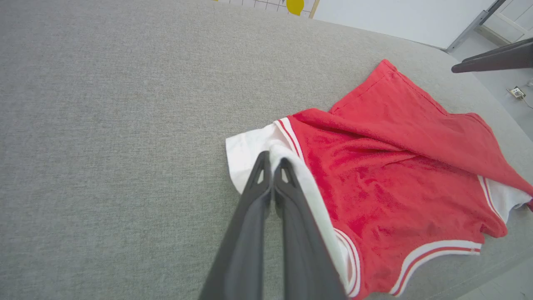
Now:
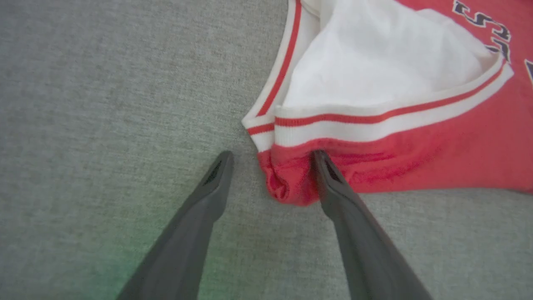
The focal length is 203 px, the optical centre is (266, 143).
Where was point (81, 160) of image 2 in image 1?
[82, 148]
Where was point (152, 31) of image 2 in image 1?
[113, 86]
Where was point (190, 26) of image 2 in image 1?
[133, 81]
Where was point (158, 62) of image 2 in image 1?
[118, 99]
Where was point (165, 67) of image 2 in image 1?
[123, 101]
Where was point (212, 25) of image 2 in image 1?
[146, 79]
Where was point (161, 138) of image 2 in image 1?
[125, 132]
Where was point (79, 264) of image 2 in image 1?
[85, 197]
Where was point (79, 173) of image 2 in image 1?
[81, 154]
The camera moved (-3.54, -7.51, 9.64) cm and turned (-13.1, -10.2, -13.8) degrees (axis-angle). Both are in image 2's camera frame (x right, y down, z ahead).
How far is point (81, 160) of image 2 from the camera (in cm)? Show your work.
Match in image 1: (82, 148)
Lens distortion: too large to triangulate
Estimated depth ≈ 8.5 cm
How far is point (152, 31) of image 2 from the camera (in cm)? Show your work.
Match in image 1: (113, 86)
Lens distortion: small
With the camera's turn undone = (113, 86) rotated by (13.1, 10.2, 13.8) degrees = (173, 9)
Parallax in y = 9 - 31 = -22 px
Pixels from centre = 9 - 143 = -134 px
Depth = (focal length × move down - pixels from centre × move ahead) / parallax = (203 × (-7.51) - (-134) × 9.64) / (-22) = (-1524.53 - (-1291.76)) / (-22) = -232.77 / (-22) = 10.6 cm
